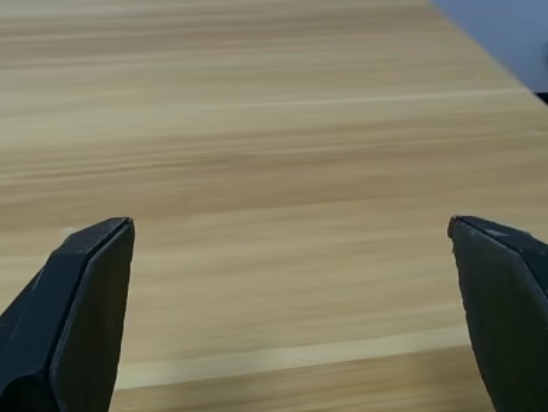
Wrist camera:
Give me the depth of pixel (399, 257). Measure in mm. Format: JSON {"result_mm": 211}
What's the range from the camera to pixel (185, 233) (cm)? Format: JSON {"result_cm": 21.4}
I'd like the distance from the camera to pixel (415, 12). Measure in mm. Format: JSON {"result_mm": 428}
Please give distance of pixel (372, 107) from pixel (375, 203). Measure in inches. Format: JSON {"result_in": 3.4}
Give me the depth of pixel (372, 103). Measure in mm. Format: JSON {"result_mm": 306}
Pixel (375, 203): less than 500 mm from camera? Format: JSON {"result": true}
